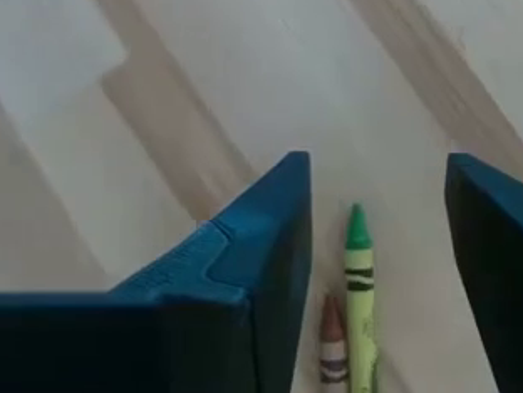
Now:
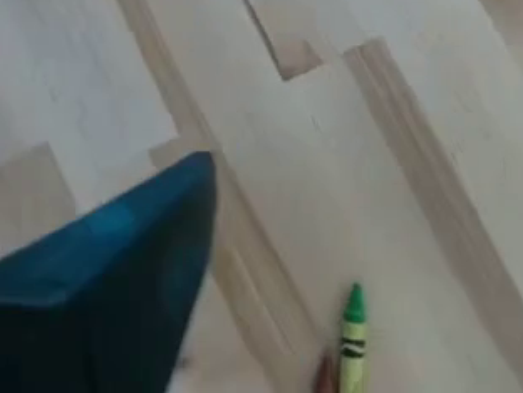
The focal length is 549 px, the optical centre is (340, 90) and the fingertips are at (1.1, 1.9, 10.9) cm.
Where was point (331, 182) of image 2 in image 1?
[312, 87]
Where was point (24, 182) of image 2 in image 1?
out of view
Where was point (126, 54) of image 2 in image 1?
out of view
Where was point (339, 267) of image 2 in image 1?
[336, 188]
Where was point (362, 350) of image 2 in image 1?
[370, 280]
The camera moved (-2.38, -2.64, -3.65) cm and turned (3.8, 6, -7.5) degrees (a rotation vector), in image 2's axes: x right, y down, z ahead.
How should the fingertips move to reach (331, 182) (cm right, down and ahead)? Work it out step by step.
In image 1: (312, 87)
Lens distortion: small
Corrected for the turn = (312, 87) rotated by (-3.8, -6, 7.5) degrees = (252, 116)
Parallax in x = 252 - 331 = -79 px
Pixels from centre = 252 - 340 = -88 px
Depth = (focal length * move right - pixels from centre * move ahead) / parallax = (549 * (-2.38) - (-88) * (-3.65)) / (-79) = (-1306.62 - 321.2) / (-79) = -1627.82 / (-79) = 20.6 cm
Right of the camera = (x - centre x) * depth / focal length = (331 - 340) * 20.6 / 549 = -0.3 cm
Down from the camera = (y - centre y) * depth / focal length = (182 - 90) * 20.6 / 549 = 3.5 cm
From the fingertips = (right, down, depth) - fingertips = (-0.3, 3.5, 20.6) - (1.1, 1.9, 10.9) = (-1.4, 1.6, 9.7) cm
Between the fingers? no
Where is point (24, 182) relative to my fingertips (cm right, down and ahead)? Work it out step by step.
In image 1: out of view, so can't triangulate
Depth by eye ≈ 19.6 cm
Right of the camera = (x - centre x) * depth / focal length = (24 - 340) * 19.6 / 549 = -11.3 cm
Down from the camera = (y - centre y) * depth / focal length = (182 - 90) * 19.6 / 549 = 3.3 cm
From the fingertips = (right, down, depth) - fingertips = (-11.3, 3.3, 19.6) - (1.1, 1.9, 10.9) = (-12.4, 1.4, 8.7) cm
Between the fingers? no
